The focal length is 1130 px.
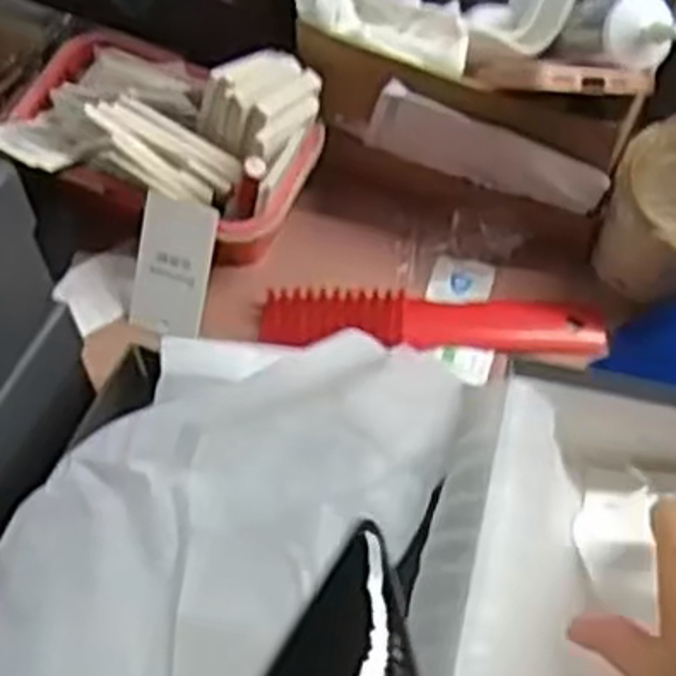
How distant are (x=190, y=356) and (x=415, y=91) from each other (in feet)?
0.583

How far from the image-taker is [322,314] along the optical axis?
62.6 centimetres

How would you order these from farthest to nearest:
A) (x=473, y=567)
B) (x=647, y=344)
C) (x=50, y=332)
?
(x=647, y=344) > (x=50, y=332) > (x=473, y=567)

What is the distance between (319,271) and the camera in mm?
743

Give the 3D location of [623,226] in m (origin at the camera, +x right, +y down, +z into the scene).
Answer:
(0.152, -0.059, 0.592)

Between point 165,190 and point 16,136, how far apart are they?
86mm

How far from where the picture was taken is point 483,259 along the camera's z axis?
2.109 feet

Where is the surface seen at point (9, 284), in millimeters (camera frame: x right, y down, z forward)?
(-138, -22, 486)

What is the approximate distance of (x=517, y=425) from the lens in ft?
1.664

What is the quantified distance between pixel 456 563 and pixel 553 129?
0.237m

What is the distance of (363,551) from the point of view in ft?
1.216

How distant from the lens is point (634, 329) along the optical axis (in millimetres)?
614

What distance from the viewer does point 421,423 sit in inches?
20.65

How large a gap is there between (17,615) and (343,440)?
15.4 centimetres

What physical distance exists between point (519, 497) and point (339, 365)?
9.9 centimetres

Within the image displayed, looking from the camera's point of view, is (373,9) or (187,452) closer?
(187,452)

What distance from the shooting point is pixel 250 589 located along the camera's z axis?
1.650 feet

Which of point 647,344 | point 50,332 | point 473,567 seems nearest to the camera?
point 473,567

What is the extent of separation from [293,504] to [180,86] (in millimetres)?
269

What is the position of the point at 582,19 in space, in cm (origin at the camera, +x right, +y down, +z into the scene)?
(13.3, -17.3, 60.8)

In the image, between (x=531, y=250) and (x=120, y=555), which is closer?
(x=120, y=555)

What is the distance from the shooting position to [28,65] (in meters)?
0.686

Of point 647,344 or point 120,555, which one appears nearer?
point 120,555
